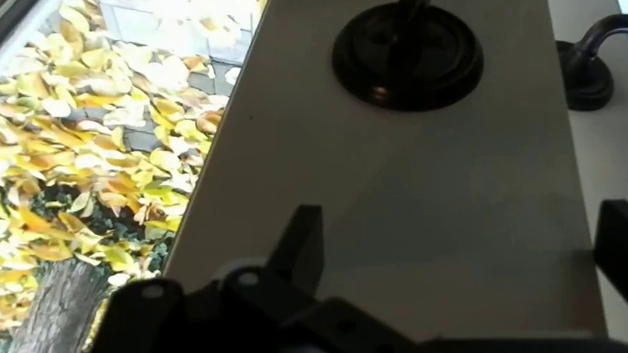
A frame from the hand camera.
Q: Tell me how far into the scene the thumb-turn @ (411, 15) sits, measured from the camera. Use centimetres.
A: Approx. 20.3 centimetres.
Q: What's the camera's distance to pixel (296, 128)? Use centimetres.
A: Approx. 20.1 centimetres.
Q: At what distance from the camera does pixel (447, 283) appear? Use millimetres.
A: Approx. 160 millimetres.
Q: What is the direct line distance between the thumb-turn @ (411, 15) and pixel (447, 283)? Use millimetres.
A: Approx. 107 millimetres.
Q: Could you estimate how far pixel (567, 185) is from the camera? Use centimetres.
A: Approx. 17.9 centimetres.
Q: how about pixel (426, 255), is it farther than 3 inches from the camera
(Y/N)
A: Y.
